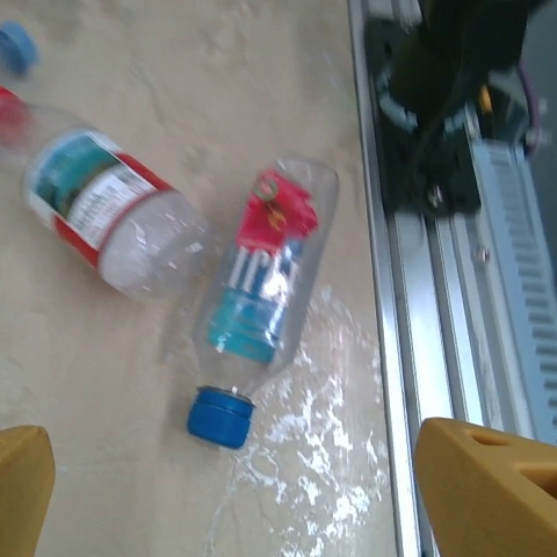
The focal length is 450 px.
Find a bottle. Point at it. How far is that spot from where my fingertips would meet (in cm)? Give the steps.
Where the fingertips would meet: at (230, 440), depth: about 9.4 cm
Bottle: at (247, 330), depth: about 22.2 cm
Forward = object depth - fingertip depth = 22.2 - 9.4 = 12.8 cm
Right of the fingertips: about 1.0 cm
Down from the fingertips: about -0.8 cm
Straight-line distance = sqrt(forward^2 + right^2 + down^2) = sqrt(12.8^2 + 1.0^2 + (-0.8)^2) = 12.9 cm
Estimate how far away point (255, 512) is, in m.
0.235
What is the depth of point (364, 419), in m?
0.261
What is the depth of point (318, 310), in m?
0.285
